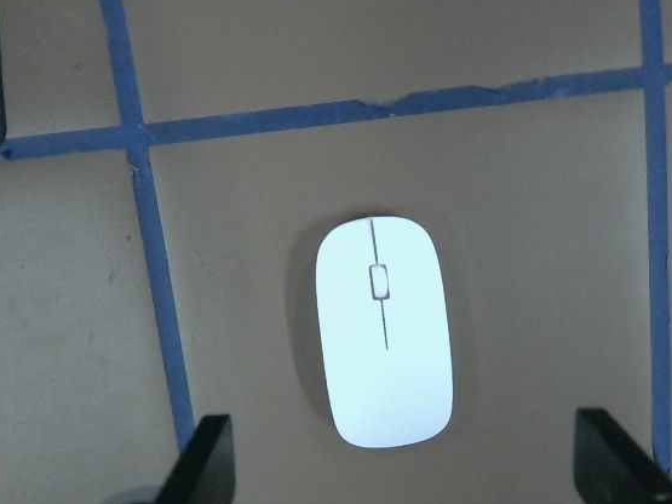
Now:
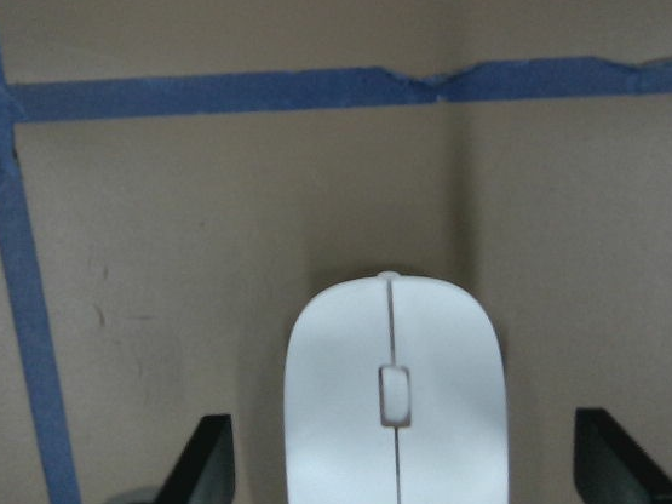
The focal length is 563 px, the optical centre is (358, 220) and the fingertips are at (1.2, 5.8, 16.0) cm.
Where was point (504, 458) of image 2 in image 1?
[445, 318]
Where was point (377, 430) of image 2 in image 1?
[370, 301]
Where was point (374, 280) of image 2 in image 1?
[362, 220]
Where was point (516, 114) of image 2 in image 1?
[434, 121]
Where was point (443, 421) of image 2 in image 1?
[408, 295]
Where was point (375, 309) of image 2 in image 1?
[364, 234]
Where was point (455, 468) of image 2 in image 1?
[417, 321]
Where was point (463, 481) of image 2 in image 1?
[422, 328]
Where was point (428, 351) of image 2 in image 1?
[396, 256]
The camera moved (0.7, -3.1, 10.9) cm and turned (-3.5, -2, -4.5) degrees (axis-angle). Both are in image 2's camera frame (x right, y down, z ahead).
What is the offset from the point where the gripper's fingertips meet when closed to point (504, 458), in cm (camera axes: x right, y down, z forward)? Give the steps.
In image 1: (445, 318)
Lens distortion: small
Without the rotation = (445, 318) rotated by (3.5, 2, 4.5) degrees = (458, 291)
Parallax in y = 291 - 458 = -167 px
Pixels from centre = 291 - 220 = 71 px
Depth = (focal length * move down - pixels from centre * move ahead) / parallax = (563 * (-3.1) - 71 * 10.9) / (-167) = (-1745.3 - 773.9) / (-167) = -2519.2 / (-167) = 15.1 cm
Right of the camera = (x - centre x) * depth / focal length = (504 - 358) * 15.1 / 563 = 3.9 cm
Down from the camera = (y - centre y) * depth / focal length = (458 - 220) * 15.1 / 563 = 6.4 cm
Offset = (right, down, depth) - fingertips = (3.9, 6.4, 15.1) - (1.2, 5.8, 16.0) = (2.7, 0.6, -0.9) cm
Between the fingers? maybe
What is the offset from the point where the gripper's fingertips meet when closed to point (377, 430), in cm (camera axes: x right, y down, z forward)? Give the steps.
In image 1: (370, 301)
Lens distortion: small
Without the rotation = (370, 301) rotated by (3.5, 2, 4.5) degrees = (385, 268)
Parallax in y = 268 - 430 = -162 px
Pixels from centre = 268 - 220 = 48 px
Depth = (focal length * move down - pixels from centre * move ahead) / parallax = (563 * (-3.1) - 48 * 10.9) / (-162) = (-1745.3 - 523.2) / (-162) = -2268.5 / (-162) = 14.0 cm
Right of the camera = (x - centre x) * depth / focal length = (377 - 358) * 14.0 / 563 = 0.5 cm
Down from the camera = (y - centre y) * depth / focal length = (430 - 220) * 14.0 / 563 = 5.2 cm
Offset = (right, down, depth) - fingertips = (0.5, 5.2, 14.0) - (1.2, 5.8, 16.0) = (-0.7, -0.6, -2.0) cm
Between the fingers? yes
